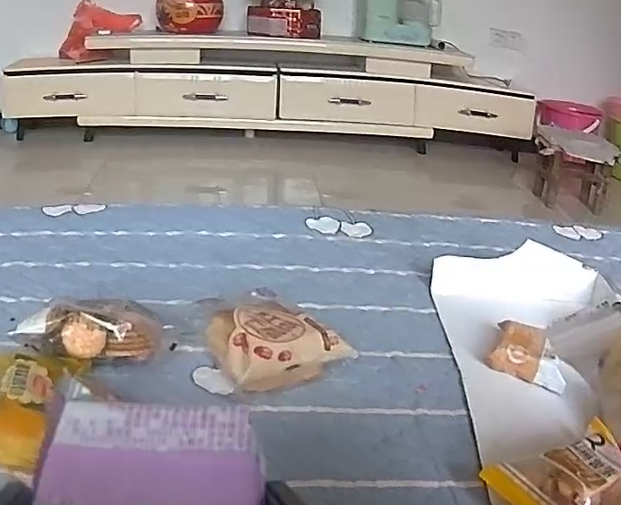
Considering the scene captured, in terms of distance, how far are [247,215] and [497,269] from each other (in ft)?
0.839

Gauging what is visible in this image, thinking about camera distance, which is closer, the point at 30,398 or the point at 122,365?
the point at 30,398

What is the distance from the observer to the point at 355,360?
0.464 m

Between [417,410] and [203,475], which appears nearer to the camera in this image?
[203,475]

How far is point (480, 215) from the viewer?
2.238 m

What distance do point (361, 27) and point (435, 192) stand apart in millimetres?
814

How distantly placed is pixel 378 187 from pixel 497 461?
6.679 feet

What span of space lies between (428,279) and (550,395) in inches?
7.00

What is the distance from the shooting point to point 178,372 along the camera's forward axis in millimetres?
428

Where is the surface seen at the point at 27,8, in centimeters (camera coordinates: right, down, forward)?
(-114.9, -108.8, 258.2)

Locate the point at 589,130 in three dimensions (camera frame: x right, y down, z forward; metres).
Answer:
(1.235, -0.550, 2.731)

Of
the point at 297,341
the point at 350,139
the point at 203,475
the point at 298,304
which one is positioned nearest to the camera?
the point at 203,475

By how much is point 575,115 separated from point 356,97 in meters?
0.984

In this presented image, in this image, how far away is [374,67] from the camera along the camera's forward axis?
2639mm

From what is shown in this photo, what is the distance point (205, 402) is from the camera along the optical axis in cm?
40.1

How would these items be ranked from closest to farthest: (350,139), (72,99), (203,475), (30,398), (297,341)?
(203,475)
(30,398)
(297,341)
(72,99)
(350,139)

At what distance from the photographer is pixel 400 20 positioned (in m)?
2.668

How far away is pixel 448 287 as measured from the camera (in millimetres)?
567

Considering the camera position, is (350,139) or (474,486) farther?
(350,139)

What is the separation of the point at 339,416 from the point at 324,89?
7.669 feet

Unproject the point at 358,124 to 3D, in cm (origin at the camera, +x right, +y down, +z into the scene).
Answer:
(20.5, -51.2, 269.1)

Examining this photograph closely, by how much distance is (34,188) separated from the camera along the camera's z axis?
2129mm

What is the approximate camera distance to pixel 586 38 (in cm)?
283.6
